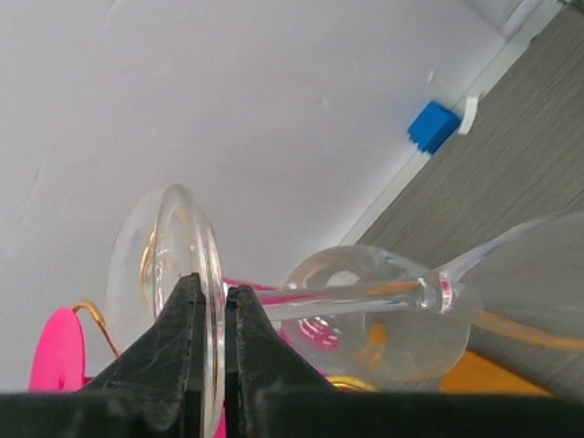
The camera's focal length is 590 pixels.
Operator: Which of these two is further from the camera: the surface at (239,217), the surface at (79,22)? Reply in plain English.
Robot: Farther: the surface at (239,217)
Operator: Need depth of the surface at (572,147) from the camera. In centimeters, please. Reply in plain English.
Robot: Estimated at 48.8 cm.
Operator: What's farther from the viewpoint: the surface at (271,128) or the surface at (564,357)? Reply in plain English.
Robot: The surface at (271,128) sits farther back.
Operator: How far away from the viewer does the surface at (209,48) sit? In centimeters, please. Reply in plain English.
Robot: I'd say 47.1 cm.
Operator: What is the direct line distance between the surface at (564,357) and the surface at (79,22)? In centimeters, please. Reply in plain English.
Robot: Just about 43.3 cm.
